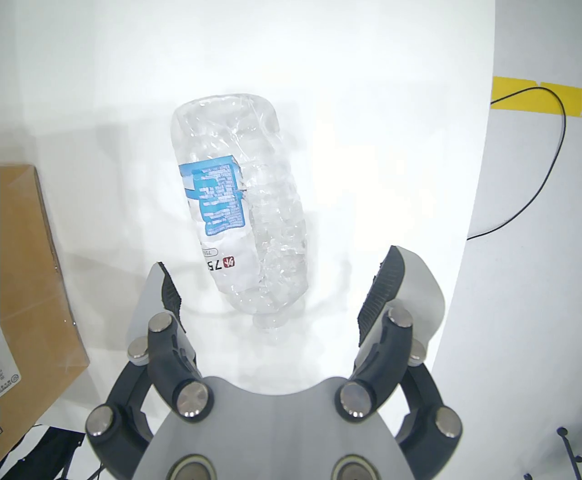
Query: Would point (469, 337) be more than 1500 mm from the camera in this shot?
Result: No
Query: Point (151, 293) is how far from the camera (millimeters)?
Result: Roughly 93 mm
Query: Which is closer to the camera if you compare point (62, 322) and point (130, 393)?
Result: Point (130, 393)
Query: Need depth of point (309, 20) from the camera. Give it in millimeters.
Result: Roughly 144 mm
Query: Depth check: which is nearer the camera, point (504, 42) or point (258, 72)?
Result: Point (258, 72)
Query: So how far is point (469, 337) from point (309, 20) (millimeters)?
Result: Roughly 1174 mm
